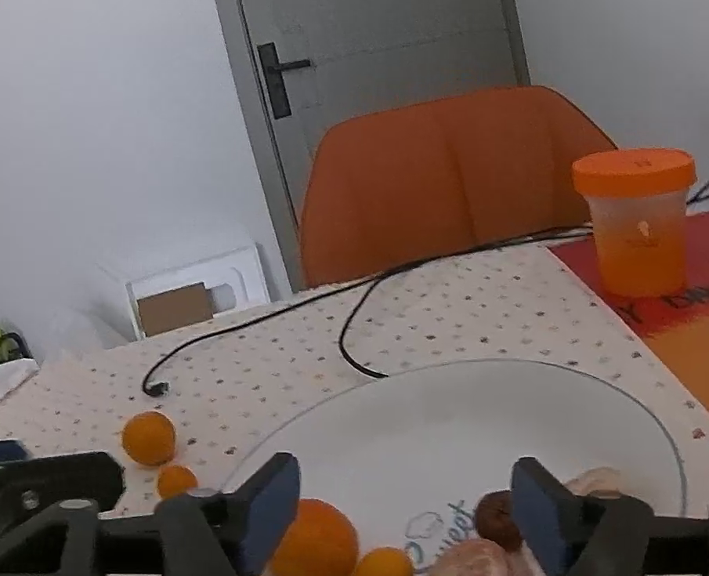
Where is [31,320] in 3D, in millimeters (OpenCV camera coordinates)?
(-1150, 96, 1847)

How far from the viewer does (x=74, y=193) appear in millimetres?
1734

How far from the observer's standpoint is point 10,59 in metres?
1.572

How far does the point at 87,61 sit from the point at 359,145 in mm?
1287

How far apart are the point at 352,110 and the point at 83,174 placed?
2.885 ft

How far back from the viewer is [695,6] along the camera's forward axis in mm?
806

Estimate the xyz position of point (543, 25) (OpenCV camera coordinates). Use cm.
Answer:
(52.0, -75.7, 148.4)

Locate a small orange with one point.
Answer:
(177, 482)

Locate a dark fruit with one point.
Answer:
[497,519]

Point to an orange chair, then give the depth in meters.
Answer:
[450,171], 0.820 meters

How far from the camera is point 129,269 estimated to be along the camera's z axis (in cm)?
182.8

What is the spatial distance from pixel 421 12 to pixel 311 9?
0.331 metres

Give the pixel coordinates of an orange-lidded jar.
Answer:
(638, 226)

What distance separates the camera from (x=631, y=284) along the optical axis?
0.429 meters

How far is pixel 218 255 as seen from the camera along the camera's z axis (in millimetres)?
1830

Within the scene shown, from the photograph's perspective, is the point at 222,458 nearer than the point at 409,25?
Yes

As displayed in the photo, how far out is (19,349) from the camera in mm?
1823

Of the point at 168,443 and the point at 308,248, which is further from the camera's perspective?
the point at 308,248

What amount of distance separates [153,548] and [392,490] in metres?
0.215

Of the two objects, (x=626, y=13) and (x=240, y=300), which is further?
(x=240, y=300)

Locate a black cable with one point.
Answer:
[342,336]

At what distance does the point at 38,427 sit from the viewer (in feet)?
1.572

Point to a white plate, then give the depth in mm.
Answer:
(465,414), 307 mm
